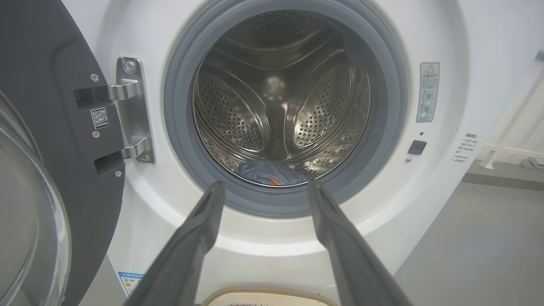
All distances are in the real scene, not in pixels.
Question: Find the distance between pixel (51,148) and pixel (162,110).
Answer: about 113 millimetres

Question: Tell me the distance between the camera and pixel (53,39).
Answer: about 145 millimetres

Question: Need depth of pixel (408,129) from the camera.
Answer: about 284 millimetres

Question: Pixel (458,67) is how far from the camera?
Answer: about 238 millimetres

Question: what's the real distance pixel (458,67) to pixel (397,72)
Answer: about 74 millimetres

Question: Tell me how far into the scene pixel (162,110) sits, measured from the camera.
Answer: about 254 millimetres

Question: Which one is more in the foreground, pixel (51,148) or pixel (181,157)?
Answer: pixel (51,148)

